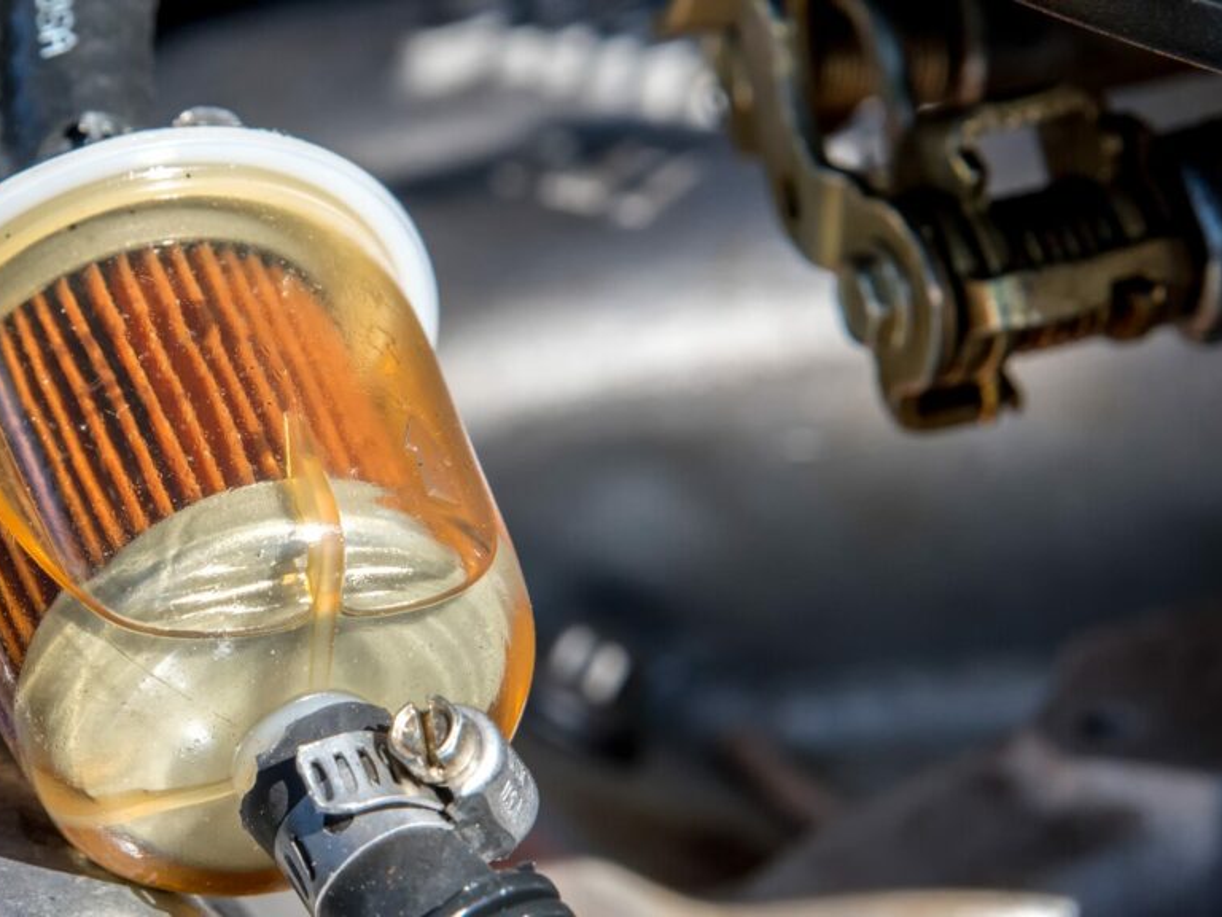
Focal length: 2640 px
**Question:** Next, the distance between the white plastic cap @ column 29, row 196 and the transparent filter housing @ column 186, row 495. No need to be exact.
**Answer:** 3 centimeters.

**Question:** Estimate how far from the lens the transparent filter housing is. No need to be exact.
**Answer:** 22 centimeters.

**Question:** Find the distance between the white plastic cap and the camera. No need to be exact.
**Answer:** 23 centimeters.

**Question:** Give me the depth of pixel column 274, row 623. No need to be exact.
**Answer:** 22 centimeters.

